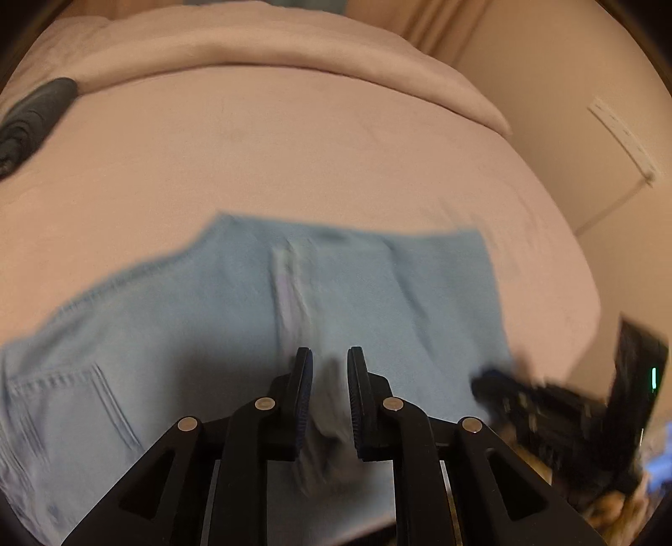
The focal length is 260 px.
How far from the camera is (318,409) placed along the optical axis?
5.46 inches

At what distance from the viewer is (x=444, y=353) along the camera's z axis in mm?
186

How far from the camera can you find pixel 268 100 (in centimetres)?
29.4

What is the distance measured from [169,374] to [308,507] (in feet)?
0.368

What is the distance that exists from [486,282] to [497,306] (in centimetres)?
2.8

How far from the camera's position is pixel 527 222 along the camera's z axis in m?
0.364

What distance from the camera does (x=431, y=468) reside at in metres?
0.046

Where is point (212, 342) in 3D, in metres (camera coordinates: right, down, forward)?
(-0.073, 0.033, 0.139)

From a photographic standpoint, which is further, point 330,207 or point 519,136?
point 519,136

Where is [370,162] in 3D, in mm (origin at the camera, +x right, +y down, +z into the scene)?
(41, -146, 280)

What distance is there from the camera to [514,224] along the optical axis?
0.336 meters

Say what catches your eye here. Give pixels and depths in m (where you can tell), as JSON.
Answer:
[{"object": "pink bed", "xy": [294, 147], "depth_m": 0.253}, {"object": "folded pink duvet", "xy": [252, 46]}]

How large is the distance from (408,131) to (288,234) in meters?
0.322

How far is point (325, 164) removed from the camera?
0.831ft

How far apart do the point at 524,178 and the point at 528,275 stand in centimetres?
41.0

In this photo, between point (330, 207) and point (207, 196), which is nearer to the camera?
point (207, 196)

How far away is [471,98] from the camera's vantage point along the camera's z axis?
0.535 meters
